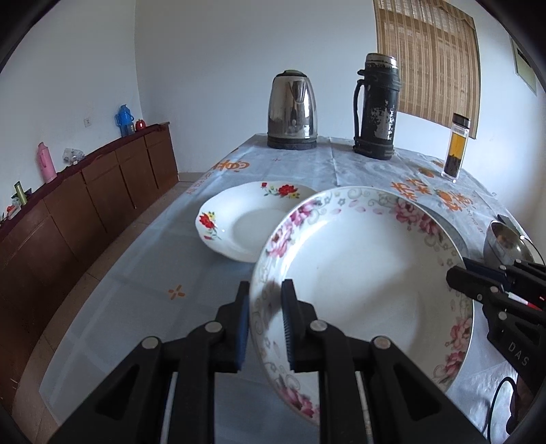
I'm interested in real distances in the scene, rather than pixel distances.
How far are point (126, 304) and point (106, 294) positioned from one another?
39 mm

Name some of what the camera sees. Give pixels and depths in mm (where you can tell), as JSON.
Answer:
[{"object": "pink-flowered plate", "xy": [361, 283], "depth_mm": 146}, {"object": "dark thermos", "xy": [375, 109], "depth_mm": 450}, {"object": "wooden sideboard", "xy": [85, 191]}, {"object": "steel kettle", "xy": [292, 112], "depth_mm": 522}, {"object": "tea bottle", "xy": [456, 147]}]

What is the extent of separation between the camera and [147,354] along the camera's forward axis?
0.184 feet

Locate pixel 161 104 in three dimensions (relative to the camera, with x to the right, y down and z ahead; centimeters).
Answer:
(-119.3, -146.6, 181.4)

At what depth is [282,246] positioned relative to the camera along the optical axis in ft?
0.44

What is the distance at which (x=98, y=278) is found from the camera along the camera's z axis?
1.20 metres

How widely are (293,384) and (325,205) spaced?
0.12 meters

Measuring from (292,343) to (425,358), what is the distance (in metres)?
0.12

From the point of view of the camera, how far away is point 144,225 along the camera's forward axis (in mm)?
1709

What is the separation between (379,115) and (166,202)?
6.872 ft

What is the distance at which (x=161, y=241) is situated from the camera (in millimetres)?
265

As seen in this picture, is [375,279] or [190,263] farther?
[190,263]

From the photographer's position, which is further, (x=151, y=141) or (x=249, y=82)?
(x=151, y=141)

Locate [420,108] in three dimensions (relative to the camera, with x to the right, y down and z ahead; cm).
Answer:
(138.3, -112.2, 122.8)

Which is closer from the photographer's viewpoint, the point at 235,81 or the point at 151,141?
the point at 235,81

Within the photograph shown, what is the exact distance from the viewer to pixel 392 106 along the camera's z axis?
0.43 metres

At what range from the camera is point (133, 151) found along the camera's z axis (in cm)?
158.3

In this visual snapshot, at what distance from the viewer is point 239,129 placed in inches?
72.74
